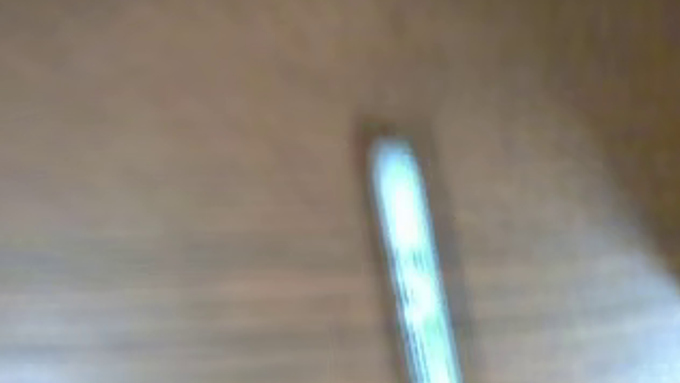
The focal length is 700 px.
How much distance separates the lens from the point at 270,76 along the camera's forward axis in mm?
173

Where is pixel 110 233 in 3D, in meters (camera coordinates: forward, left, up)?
(0.185, 0.061, -0.011)

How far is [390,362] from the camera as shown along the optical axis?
0.191m

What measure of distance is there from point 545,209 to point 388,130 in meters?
0.045

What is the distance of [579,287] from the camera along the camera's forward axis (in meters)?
0.183

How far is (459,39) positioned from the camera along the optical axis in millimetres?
168

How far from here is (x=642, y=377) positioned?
18.9 centimetres

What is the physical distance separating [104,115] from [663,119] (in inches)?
5.47

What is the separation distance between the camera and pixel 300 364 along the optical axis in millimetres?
193

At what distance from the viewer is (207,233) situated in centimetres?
18.4

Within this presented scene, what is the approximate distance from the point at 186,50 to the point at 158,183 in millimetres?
35

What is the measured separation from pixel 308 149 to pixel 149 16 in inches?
2.00

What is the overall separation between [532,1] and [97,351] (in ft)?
0.484

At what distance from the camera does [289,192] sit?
18.0 centimetres

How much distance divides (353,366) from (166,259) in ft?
0.193

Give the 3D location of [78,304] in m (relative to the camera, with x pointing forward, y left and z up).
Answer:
(0.191, 0.072, -0.031)

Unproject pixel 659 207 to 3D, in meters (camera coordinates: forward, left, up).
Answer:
(0.177, -0.081, -0.004)

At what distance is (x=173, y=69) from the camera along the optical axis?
0.569ft
